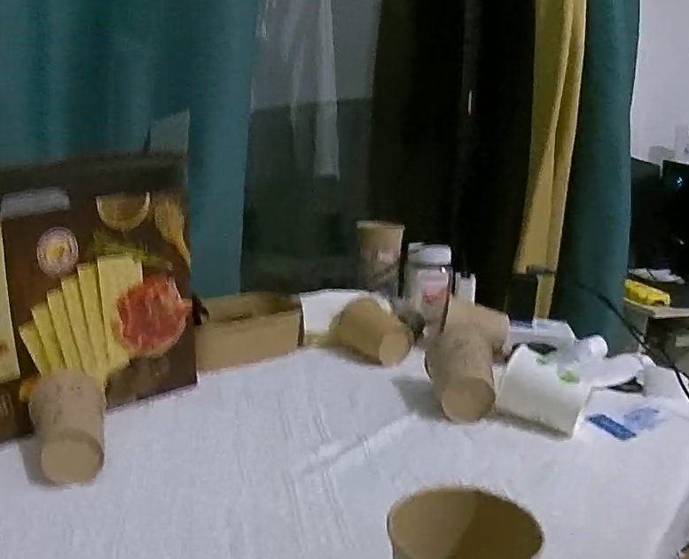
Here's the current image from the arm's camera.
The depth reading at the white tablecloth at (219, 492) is 38.1 centimeters.
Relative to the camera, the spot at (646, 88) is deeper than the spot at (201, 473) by 155.7 centimeters.
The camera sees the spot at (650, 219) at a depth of 166.2 centimeters.
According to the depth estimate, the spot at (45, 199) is 44.0 centimeters from the camera.
